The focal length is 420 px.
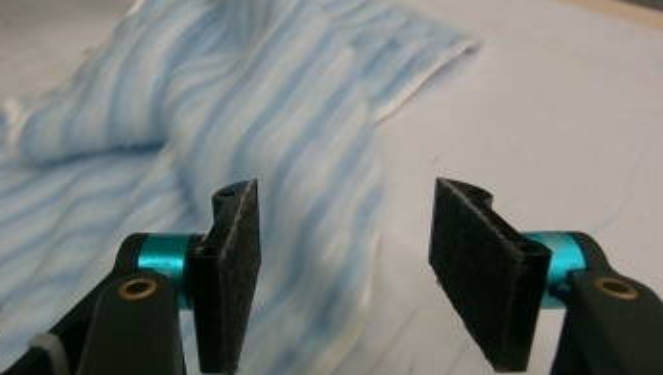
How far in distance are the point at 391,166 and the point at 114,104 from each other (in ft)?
0.493

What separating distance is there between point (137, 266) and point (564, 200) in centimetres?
17.7

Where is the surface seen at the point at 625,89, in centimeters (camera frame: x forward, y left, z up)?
(23.9, -16.0, 5.3)

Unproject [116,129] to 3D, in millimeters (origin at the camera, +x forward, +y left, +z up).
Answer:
(206, 110, 29)

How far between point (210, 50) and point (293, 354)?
0.601 feet

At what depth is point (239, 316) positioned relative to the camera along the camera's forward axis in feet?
0.274

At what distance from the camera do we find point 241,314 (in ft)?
0.278

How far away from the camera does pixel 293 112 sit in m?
0.210

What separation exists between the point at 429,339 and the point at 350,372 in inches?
1.18

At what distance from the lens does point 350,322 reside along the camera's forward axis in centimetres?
14.8

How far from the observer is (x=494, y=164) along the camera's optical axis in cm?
20.0

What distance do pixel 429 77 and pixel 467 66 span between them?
0.087 feet

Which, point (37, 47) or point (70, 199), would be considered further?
point (37, 47)

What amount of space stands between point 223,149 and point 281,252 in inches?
2.40

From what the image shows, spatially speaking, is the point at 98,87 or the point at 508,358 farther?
the point at 98,87

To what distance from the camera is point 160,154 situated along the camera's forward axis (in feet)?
0.643

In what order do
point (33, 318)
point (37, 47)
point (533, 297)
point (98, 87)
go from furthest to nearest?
point (37, 47) > point (98, 87) > point (33, 318) > point (533, 297)

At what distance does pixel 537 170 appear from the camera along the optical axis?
0.652 ft

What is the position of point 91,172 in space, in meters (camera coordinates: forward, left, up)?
(0.188, 0.113, 0.007)

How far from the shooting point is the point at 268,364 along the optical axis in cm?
13.7

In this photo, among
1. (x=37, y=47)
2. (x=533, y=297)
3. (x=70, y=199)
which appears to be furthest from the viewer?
(x=37, y=47)

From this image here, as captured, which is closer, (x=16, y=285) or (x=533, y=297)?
(x=533, y=297)

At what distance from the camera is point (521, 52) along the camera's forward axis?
26.2cm
